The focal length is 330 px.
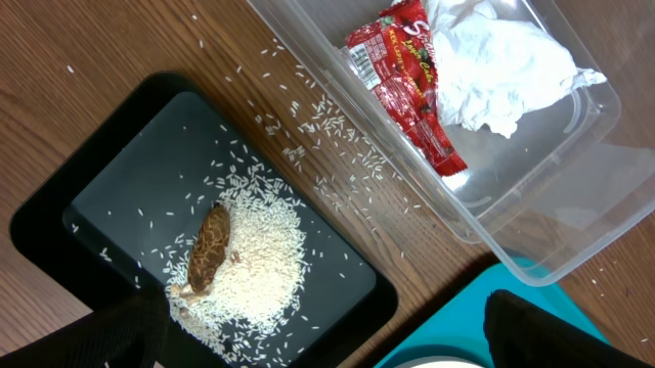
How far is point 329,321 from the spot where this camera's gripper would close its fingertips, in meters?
0.24

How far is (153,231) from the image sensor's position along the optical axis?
0.958 ft

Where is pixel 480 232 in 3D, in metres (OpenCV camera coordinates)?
(0.096, 0.030, 0.210)

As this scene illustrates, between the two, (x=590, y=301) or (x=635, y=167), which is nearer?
(x=635, y=167)

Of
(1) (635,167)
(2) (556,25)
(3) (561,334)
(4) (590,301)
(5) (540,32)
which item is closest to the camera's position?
(3) (561,334)

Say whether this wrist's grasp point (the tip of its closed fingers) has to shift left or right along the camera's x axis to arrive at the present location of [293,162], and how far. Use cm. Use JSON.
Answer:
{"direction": "left", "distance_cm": 3.0}

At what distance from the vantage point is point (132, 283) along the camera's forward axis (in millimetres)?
298

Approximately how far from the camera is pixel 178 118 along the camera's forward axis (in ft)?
0.91

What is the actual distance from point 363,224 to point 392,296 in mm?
77

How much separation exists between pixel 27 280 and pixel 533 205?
1.528ft

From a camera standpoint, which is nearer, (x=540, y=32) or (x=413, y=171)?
(x=540, y=32)

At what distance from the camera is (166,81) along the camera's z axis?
273mm

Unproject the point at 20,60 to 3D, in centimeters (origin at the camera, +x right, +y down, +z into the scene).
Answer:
(-24.5, -9.9, 26.3)

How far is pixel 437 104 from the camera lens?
0.26 meters

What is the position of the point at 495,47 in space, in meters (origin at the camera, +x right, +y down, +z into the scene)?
(0.117, -0.096, 0.230)

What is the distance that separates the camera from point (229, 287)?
1.003 ft

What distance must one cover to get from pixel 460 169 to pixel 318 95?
0.13m

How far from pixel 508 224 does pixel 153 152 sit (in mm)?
328

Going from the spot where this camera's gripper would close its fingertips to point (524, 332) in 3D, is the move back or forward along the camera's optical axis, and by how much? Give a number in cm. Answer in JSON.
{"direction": "back", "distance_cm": 1.8}

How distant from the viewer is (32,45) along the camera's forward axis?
26.1 cm

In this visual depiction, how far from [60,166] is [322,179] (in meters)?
0.22

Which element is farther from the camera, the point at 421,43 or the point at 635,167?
the point at 635,167

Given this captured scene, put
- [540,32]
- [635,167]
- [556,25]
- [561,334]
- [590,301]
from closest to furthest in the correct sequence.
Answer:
[561,334] → [540,32] → [635,167] → [556,25] → [590,301]

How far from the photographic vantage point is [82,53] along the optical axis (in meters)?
0.27

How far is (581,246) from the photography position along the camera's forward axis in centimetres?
22.0

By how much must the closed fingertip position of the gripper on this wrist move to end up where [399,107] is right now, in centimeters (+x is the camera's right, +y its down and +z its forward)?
(5.6, -9.4, 16.4)

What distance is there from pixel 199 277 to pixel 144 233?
68 mm
